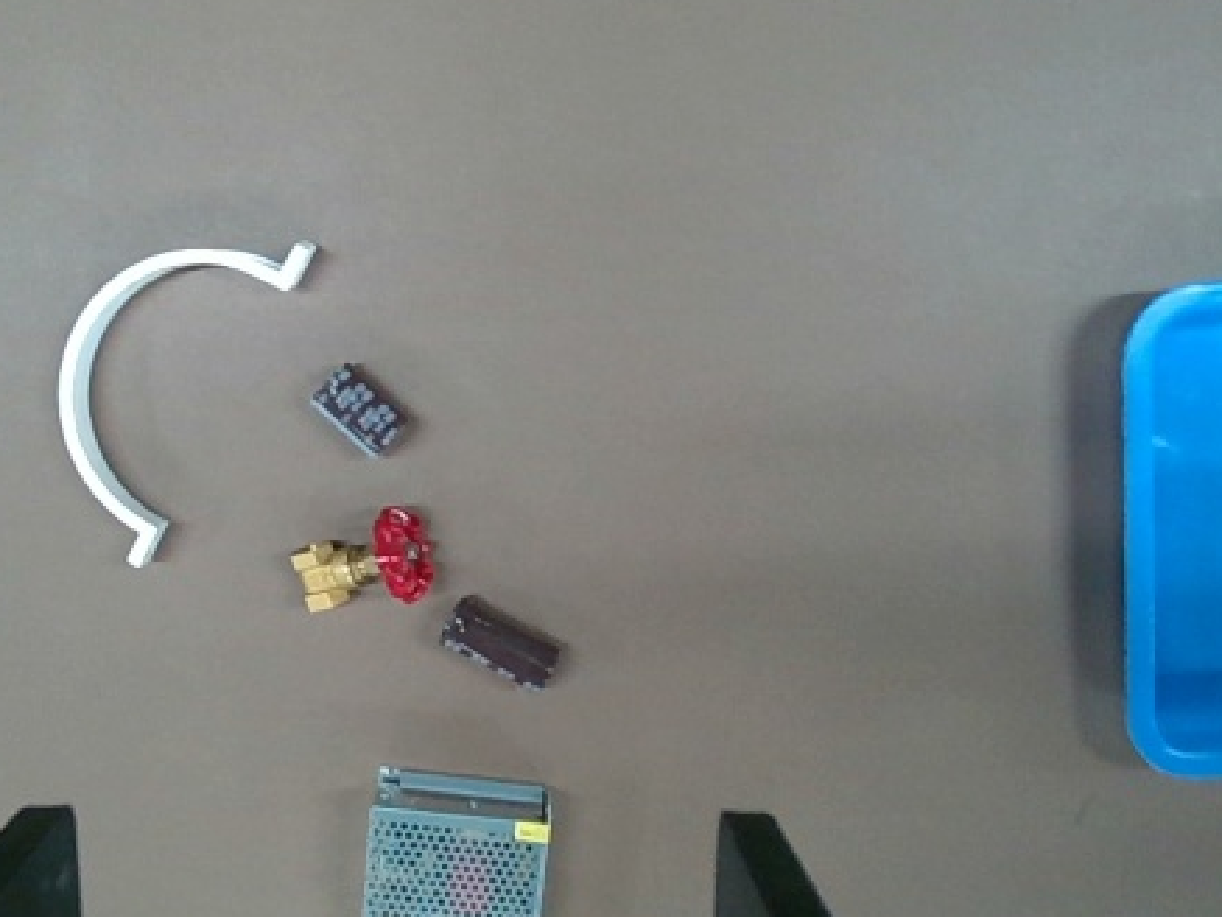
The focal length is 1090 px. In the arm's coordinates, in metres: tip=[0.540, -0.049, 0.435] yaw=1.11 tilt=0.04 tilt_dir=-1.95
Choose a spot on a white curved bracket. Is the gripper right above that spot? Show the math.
White curved bracket: pixel (283, 275)
Where the gripper would land: (477, 501)
Offset right in the picture ≈ -0.099 m
Offset up in the picture ≈ 0.125 m
Picture right, in the arm's axes = (cos(yaw), sin(yaw)) = (cos(1.11), sin(1.11)) = (0.445, 0.896)
Picture up, in the arm's axes = (-sin(yaw), cos(yaw)) = (-0.896, 0.445)
Move = offset right · picture right + offset up · picture up = -0.099 · (0.445, 0.896) + 0.125 · (-0.896, 0.445) = (-0.156, -0.033) m
Target = tip + move = (0.540, -0.049) + (-0.156, -0.033) = (0.384, -0.082) m
Length of the move = √((-0.156)² + (-0.033)²) = 0.159 m
Lined up (within 0.02 m)? 0.159 ≥ 0.02, so no
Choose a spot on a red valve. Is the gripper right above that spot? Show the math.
Red valve: pixel (404, 546)
Where the gripper would land: (477, 501)
Offset right in the picture ≈ -0.038 m
Offset up in the picture ≈ -0.018 m
Picture right, in the arm's axes = (cos(yaw), sin(yaw)) = (cos(1.11), sin(1.11)) = (0.445, 0.896)
Picture up, in the arm's axes = (-sin(yaw), cos(yaw)) = (-0.896, 0.445)
Move = offset right · picture right + offset up · picture up = -0.038 · (0.445, 0.896) + (-0.018) · (-0.896, 0.445) = (-0.001, -0.042) m
Target = tip + move = (0.540, -0.049) + (-0.001, -0.042) = (0.539, -0.091) m
Length of the move = √((-0.001)² + (-0.042)²) = 0.042 m
Lined up (within 0.02 m)? 0.042 ≥ 0.02, so no
